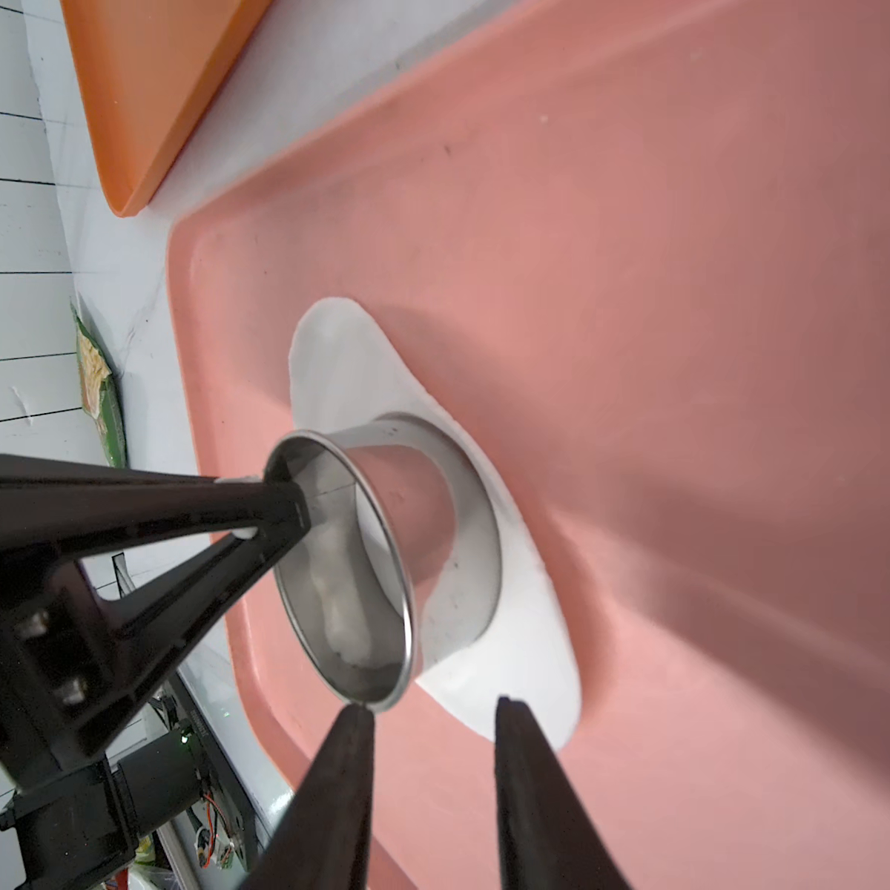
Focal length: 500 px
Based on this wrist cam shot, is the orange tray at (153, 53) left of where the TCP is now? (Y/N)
Y
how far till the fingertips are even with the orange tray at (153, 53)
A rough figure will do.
About 24 cm
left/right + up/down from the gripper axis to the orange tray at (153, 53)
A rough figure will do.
Left by 14 cm / up by 14 cm
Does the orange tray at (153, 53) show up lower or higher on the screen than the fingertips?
Higher
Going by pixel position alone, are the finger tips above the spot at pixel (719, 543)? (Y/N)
N
